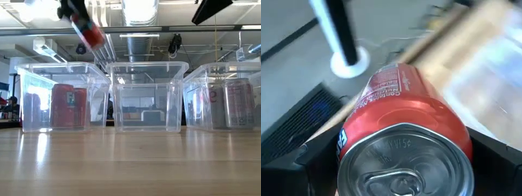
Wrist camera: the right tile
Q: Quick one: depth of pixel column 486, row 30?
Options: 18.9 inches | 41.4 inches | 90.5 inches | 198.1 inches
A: 18.9 inches
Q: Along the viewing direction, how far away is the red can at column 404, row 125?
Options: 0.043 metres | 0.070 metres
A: 0.070 metres
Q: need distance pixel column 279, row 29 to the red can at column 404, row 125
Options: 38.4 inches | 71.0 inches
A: 71.0 inches
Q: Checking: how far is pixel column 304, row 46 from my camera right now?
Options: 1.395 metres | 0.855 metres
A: 1.395 metres
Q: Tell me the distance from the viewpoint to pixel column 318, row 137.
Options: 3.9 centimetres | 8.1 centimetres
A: 8.1 centimetres
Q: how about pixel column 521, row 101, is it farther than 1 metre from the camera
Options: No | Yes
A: No
